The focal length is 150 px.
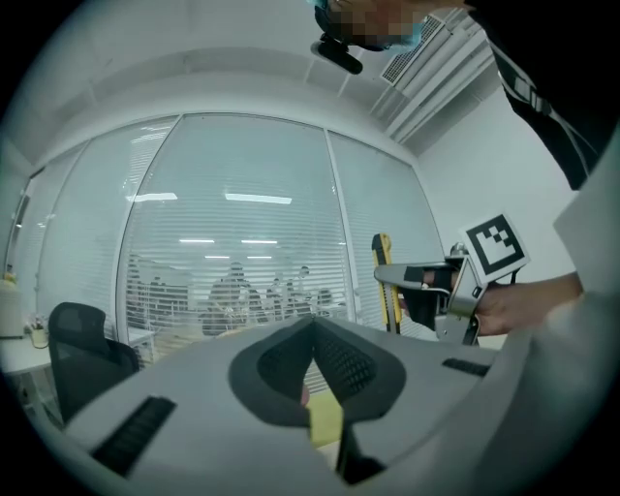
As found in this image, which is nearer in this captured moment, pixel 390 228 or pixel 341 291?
pixel 341 291

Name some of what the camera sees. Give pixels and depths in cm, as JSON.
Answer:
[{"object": "knife", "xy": [391, 302], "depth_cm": 19.1}]

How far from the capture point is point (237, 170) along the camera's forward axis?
0.65 metres

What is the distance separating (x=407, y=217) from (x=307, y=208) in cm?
81.2

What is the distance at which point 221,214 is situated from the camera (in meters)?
0.57

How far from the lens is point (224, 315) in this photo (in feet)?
1.57

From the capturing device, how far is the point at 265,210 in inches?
25.25

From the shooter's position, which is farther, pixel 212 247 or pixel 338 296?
pixel 338 296

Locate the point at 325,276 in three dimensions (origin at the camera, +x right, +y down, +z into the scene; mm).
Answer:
(65, 137, 651)

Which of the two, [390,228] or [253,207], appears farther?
[390,228]

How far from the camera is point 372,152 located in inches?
43.36

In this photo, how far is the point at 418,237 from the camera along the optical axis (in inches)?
39.11

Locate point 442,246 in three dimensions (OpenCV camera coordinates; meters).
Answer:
(1.269, 0.003, 1.146)

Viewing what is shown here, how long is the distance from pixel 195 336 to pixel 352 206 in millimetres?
971

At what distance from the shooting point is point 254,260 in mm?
571

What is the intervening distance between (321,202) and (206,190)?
0.56 m

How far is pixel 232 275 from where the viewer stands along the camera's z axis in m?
0.53

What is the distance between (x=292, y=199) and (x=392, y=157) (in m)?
1.24
